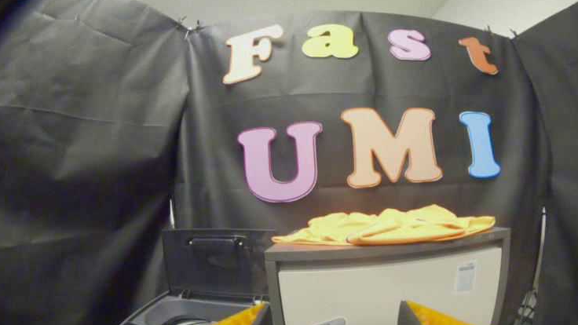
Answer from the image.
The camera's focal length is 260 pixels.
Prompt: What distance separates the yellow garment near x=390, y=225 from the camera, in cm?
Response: 34.4 cm.

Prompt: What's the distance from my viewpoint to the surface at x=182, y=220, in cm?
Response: I'd say 85.1 cm.

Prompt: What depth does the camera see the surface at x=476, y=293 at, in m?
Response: It's 0.264 m away.

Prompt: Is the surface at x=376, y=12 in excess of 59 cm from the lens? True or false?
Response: True.

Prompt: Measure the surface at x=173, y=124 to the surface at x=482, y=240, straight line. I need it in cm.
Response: roughly 97.0 cm

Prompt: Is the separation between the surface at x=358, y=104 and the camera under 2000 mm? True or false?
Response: True.

